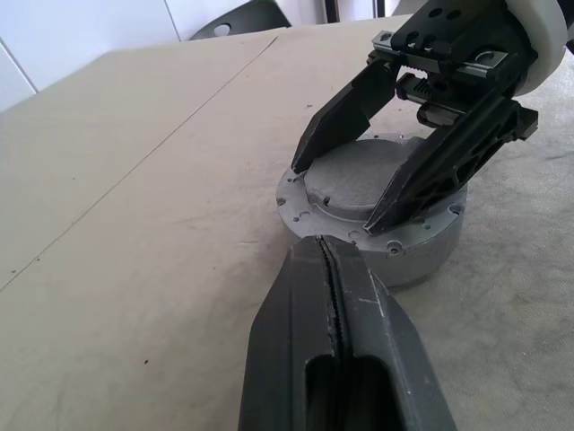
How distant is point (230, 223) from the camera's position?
0.748 ft

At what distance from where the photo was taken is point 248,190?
9.83 inches

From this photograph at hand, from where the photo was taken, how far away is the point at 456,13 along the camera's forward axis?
142 millimetres

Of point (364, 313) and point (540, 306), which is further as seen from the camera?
point (540, 306)

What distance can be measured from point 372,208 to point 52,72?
2.303ft

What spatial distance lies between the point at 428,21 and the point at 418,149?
0.186 ft

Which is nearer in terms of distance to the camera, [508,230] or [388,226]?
[388,226]

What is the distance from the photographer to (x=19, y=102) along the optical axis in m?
0.58

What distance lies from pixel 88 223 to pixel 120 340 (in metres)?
0.12

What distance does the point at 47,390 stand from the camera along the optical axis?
0.544 ft

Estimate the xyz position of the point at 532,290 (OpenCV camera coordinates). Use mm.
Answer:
(107, 33, 152)

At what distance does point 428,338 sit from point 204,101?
0.35 m

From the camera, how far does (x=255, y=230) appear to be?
217 mm

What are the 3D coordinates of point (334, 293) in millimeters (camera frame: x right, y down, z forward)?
(9, 14, 66)

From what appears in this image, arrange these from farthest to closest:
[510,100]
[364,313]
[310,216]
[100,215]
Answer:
[100,215]
[310,216]
[510,100]
[364,313]

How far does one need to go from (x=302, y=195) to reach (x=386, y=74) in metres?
0.07

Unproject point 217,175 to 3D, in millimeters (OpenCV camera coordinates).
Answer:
(-55, -31, 275)

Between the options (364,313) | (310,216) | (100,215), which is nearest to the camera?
(364,313)

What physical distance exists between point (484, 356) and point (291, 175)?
0.393ft

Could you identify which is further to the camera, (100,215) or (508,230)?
(100,215)

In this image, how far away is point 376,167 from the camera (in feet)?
0.55

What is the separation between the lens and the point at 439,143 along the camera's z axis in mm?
135

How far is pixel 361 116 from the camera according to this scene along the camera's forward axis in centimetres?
18.8
